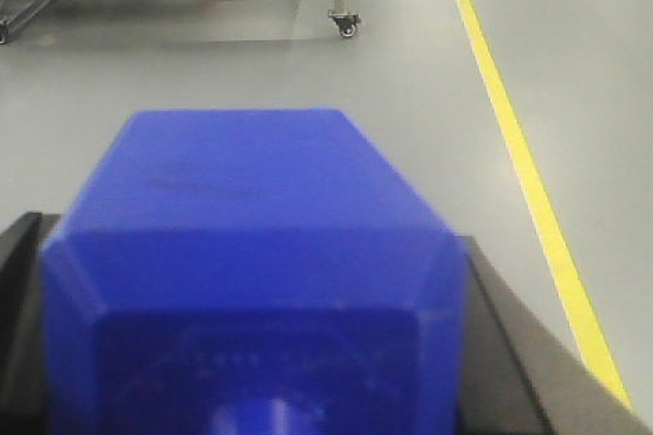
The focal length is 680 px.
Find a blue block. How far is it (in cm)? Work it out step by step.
Pixel: (254, 286)
Endpoints: (45, 299), (461, 299)
Size in pixels = 461 − 45 = 416 px
True size ≈ 4.5 cm
Depth = focal length × true size ÷ size in pixels = 680 × 4.5 ÷ 416 = 7.4 cm
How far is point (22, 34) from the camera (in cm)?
298.7
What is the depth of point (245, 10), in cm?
298.9
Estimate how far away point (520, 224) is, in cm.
162.7
